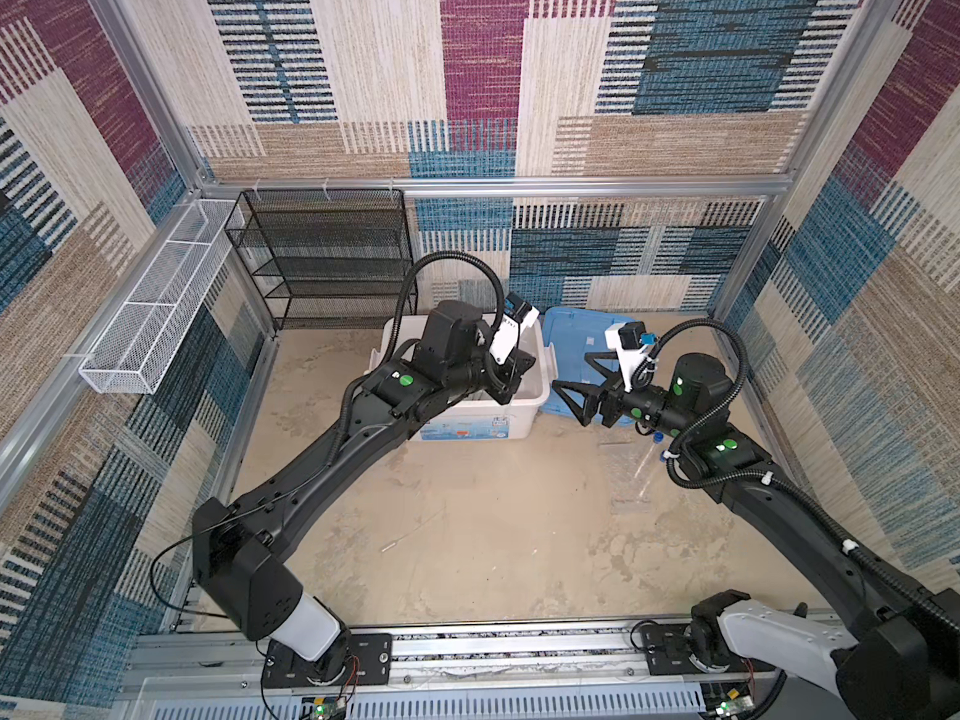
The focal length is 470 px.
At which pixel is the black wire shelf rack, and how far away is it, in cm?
(313, 255), 111.7 cm
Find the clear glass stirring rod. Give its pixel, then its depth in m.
(393, 544), 0.861 m
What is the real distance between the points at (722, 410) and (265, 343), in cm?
110.8
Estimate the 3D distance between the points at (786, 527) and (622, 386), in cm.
24.6
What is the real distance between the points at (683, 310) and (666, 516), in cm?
61.9
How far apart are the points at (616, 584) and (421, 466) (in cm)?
42.2
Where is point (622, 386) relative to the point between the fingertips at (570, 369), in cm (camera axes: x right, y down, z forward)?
5.6, 2.3, -8.6
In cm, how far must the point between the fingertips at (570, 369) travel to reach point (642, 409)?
13.4
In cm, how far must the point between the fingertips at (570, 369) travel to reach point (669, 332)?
16.9
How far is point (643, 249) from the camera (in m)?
1.14
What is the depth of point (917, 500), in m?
0.71
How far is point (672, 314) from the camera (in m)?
1.28
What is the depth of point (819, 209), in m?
0.91
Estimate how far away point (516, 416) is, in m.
0.91
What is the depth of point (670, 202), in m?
1.04
